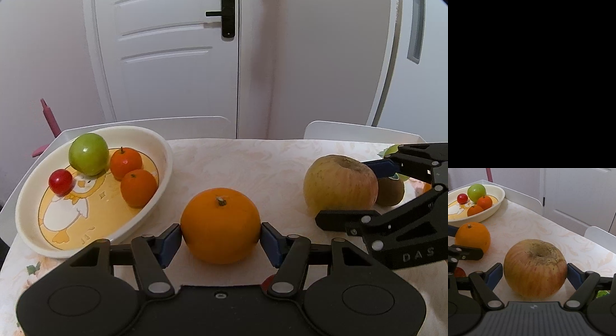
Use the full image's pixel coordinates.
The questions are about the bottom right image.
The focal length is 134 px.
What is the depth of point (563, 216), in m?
1.371
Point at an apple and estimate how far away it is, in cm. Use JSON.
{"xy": [535, 267], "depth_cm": 10.9}
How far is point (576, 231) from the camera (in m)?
1.339
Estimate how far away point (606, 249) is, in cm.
21.3
